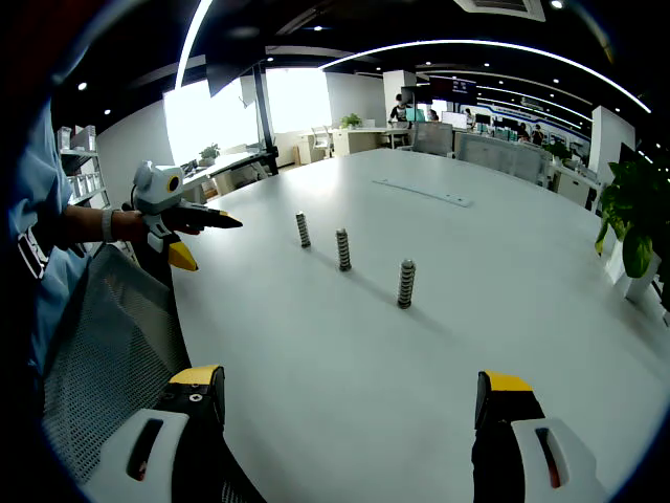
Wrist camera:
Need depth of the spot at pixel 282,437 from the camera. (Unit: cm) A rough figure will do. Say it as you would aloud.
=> fourteen centimetres
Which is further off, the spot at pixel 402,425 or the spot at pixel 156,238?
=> the spot at pixel 156,238
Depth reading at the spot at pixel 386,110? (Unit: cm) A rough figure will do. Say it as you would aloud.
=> four hundred fifteen centimetres
